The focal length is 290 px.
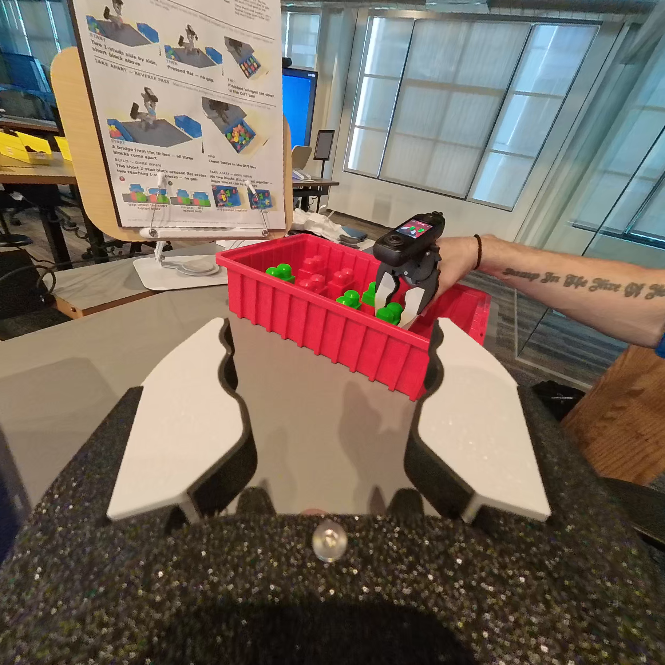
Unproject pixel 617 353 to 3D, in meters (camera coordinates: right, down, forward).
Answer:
(2.578, 0.204, 2.622)

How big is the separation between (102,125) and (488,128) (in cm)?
539.8

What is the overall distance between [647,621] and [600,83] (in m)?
5.455

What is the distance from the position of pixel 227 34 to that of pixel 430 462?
2.170ft

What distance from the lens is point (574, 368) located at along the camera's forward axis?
2.258m

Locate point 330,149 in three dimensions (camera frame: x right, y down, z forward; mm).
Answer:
(-19, -2085, 3407)

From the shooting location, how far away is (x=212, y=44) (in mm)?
461

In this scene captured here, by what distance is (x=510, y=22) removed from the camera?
381.6 cm

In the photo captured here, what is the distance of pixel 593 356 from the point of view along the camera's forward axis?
2492 mm

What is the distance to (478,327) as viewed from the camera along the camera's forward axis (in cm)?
42.2

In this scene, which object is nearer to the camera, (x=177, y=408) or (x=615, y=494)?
(x=177, y=408)

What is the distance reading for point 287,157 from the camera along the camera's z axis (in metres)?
0.580

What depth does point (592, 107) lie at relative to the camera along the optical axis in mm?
3535

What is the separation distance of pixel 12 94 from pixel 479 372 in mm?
6651

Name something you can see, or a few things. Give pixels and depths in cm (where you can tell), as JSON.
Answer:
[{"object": "stand", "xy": [62, 97], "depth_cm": 38.5}, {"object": "grey table", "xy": [98, 366], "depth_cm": 36.6}, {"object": "red bin", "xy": [287, 313], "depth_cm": 45.6}, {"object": "green block", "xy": [389, 313]}, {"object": "wooden box", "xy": [628, 411], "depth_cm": 72.0}]

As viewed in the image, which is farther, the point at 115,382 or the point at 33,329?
the point at 33,329

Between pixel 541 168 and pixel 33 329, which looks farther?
pixel 541 168

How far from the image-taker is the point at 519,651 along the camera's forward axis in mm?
37
